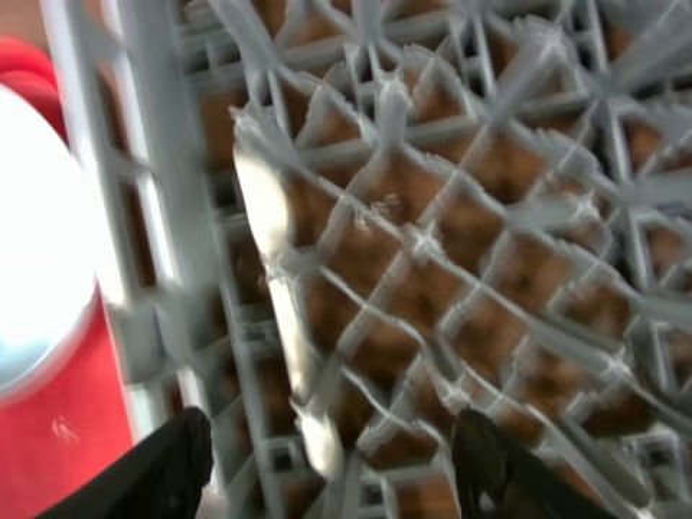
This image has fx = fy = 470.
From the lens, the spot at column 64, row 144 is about 24.6 centimetres away.
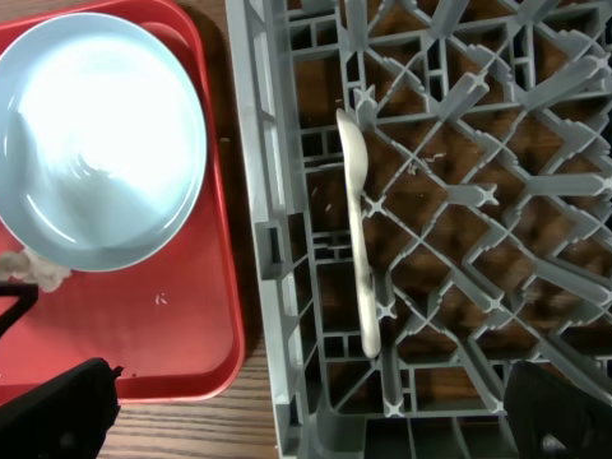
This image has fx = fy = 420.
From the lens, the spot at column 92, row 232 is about 32.4 centimetres away.
